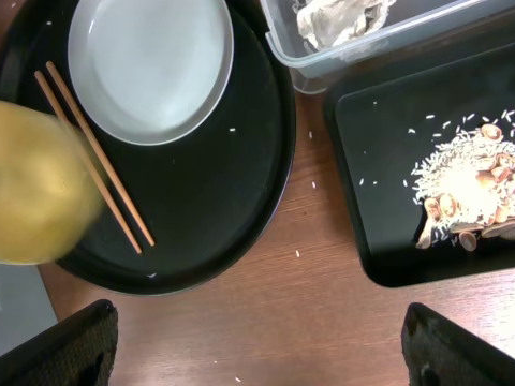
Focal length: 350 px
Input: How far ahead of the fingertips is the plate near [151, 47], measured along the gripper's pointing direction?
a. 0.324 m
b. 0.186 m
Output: a.
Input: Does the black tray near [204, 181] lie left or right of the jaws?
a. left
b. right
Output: a.
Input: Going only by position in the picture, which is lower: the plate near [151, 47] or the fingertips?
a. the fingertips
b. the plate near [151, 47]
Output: a.
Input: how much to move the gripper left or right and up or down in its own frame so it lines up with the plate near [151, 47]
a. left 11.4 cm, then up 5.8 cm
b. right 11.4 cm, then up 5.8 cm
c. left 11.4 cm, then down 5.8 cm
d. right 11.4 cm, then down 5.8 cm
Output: a.
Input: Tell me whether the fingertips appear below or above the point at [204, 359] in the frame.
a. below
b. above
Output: b.
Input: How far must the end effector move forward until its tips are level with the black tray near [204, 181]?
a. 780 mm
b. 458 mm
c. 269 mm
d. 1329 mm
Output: c.
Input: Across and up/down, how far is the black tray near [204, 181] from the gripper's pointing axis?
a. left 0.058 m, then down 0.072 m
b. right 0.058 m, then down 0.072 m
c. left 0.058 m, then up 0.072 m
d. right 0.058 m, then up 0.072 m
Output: a.
